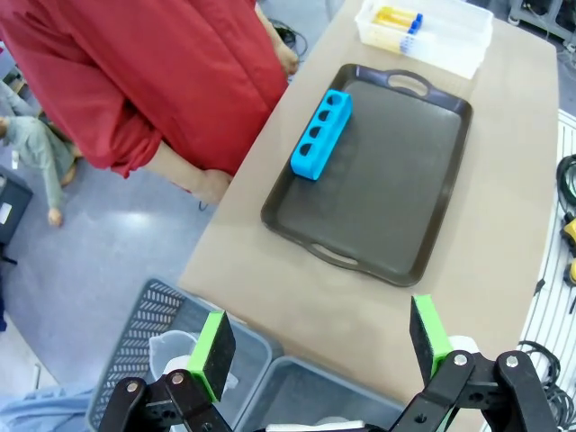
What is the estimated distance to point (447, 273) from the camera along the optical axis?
0.493 meters

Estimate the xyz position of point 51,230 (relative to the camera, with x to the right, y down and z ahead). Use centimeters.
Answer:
(-168.6, 7.0, 188.1)

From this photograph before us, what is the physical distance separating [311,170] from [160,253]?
1346 mm

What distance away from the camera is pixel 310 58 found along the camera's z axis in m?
0.684

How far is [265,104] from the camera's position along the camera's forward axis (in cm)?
66.3

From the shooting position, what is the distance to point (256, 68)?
612 millimetres

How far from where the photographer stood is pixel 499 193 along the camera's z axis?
0.513m

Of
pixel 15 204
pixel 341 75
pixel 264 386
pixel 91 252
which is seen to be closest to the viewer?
pixel 264 386

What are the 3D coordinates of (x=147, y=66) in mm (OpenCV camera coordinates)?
(-223, -242, 438)

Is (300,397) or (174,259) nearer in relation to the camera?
(300,397)

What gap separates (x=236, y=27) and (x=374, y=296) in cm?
53.9

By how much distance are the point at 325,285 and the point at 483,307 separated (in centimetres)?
27.3

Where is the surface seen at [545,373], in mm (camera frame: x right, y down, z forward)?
(557, 331, 496)

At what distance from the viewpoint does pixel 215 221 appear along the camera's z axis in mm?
599

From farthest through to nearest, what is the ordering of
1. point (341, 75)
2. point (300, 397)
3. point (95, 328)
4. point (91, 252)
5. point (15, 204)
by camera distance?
point (15, 204)
point (91, 252)
point (95, 328)
point (341, 75)
point (300, 397)

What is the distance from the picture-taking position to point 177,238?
1.654 metres

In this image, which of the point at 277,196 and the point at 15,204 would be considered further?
the point at 15,204

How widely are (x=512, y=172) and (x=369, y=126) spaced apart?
297 millimetres

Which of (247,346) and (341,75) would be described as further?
(341,75)

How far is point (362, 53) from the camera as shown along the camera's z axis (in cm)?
66.4

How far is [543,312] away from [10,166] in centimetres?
348.3

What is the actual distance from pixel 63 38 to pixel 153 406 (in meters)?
0.509

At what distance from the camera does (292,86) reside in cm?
66.6
